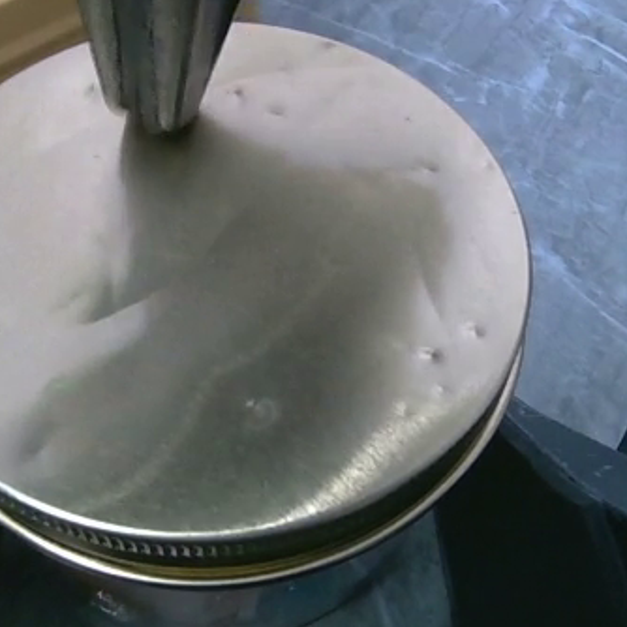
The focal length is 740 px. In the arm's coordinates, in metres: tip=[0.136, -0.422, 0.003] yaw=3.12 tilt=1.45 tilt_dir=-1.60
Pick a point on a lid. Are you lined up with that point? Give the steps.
Lid: pixel (211, 344)
Going straight down, the gripper lands at: (227, 366)
Gap right in the image ≈ 0.000 m
Gap up in the image ≈ -0.027 m (as if seen from straight overhead; perspective puts the point's pixel above the landing spot)
Image right, in the arm's axes = (cos(yaw), sin(yaw)) = (cos(3.12), sin(3.12)) = (-1.000, 0.022)
Image up, in the arm's axes = (-sin(yaw), cos(yaw)) = (-0.022, -1.000)
Move = gap right * image right + gap up * image up = 0.000 * (-1.000, 0.022) + (-0.027) * (-0.022, -1.000) = (0.001, 0.027) m
Goal = tip + move = (0.136, -0.422) + (0.001, 0.027) = (0.137, -0.395) m
Length of the move = sqrt(0.001^2 + 0.027^2) = 0.027 m
Lined up (within 0.02 m)? 0.027 >= 0.02, so no
